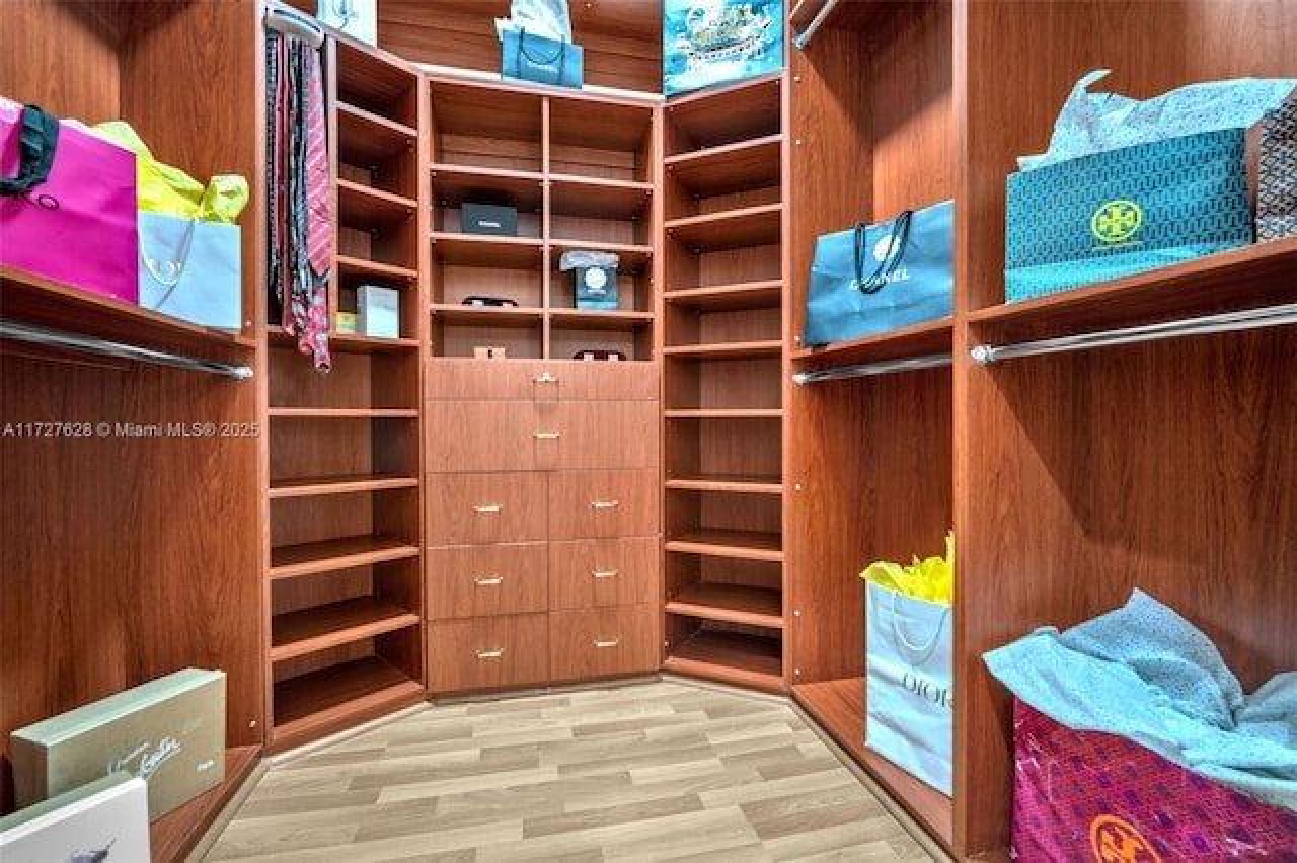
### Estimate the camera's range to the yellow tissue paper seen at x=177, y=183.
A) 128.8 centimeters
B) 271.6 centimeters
A

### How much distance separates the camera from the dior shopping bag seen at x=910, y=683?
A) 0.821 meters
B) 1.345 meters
B

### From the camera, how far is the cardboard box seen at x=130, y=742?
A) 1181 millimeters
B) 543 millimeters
A

